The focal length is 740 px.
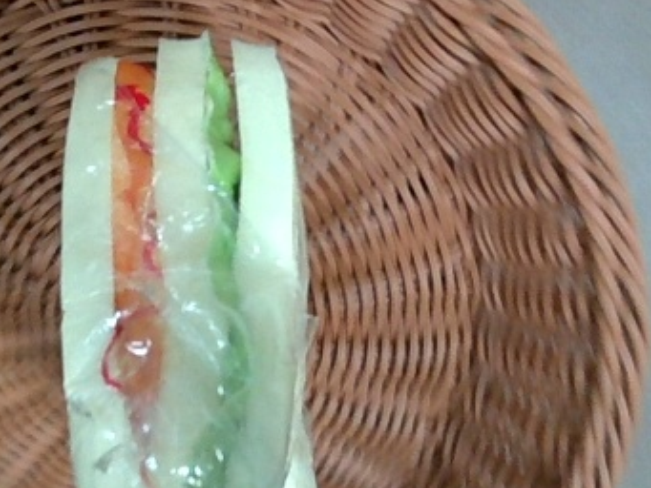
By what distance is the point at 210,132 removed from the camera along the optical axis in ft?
0.411

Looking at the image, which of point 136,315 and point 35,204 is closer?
point 136,315

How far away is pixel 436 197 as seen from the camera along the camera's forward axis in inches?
9.39

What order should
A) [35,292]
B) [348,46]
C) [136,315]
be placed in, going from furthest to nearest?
1. [35,292]
2. [348,46]
3. [136,315]

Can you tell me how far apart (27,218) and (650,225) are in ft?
0.692

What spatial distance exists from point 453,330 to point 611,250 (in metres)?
0.066

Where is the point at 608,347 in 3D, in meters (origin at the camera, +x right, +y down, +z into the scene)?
(0.078, 0.028, 0.210)

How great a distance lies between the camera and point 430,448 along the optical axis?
0.262 meters

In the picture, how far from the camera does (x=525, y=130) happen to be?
20.0 centimetres

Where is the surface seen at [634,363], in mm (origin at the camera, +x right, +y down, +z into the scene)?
(86, 33, 212)

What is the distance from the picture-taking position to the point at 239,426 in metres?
0.116

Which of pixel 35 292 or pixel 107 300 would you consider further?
pixel 35 292

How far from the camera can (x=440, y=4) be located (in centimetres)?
18.5

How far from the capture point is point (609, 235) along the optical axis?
20.0 cm

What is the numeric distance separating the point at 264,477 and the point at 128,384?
2.6cm

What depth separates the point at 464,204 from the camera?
239mm

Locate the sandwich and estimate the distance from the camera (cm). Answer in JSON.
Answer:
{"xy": [182, 332], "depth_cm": 11.6}
